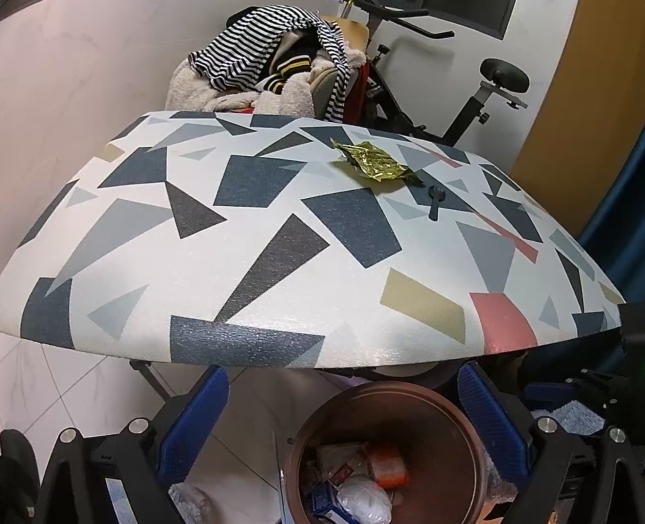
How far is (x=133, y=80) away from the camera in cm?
72.7

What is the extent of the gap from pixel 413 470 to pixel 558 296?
38.4 centimetres

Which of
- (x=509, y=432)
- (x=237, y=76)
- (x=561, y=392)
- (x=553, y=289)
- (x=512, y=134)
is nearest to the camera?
(x=509, y=432)

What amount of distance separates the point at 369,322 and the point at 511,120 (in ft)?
4.39

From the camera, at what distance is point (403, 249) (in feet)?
1.00

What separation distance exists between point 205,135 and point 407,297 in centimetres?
44.9

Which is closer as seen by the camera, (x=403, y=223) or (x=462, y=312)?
(x=462, y=312)

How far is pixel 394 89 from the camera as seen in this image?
1.30m

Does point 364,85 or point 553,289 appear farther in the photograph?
point 364,85

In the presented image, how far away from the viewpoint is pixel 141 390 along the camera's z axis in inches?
22.32

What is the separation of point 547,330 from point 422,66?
4.609 ft

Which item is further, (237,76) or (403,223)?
(237,76)

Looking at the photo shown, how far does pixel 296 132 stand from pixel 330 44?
47.4 centimetres

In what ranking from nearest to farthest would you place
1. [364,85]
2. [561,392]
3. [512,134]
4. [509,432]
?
[509,432] < [561,392] < [364,85] < [512,134]

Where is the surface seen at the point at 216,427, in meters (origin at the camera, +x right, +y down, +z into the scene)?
(-0.248, 0.368, 0.550)

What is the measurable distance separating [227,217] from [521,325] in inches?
13.19

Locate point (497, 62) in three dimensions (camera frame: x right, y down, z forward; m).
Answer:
(0.635, -0.774, 0.754)

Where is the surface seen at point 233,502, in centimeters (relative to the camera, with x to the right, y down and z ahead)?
(-19.7, 49.2, 43.1)

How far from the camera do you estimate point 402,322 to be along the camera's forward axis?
0.762 ft

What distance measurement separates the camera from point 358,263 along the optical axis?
27.7 cm

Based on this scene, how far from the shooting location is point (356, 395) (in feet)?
1.09

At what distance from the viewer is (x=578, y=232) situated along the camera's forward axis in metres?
0.61

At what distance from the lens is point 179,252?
0.818 feet
